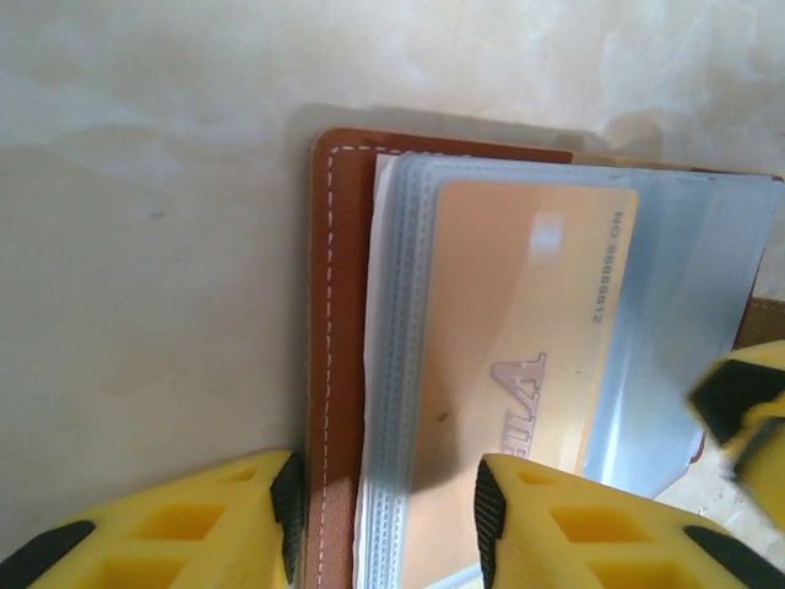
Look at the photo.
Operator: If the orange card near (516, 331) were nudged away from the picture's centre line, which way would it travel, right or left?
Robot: right
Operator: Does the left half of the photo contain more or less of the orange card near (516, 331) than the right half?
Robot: less
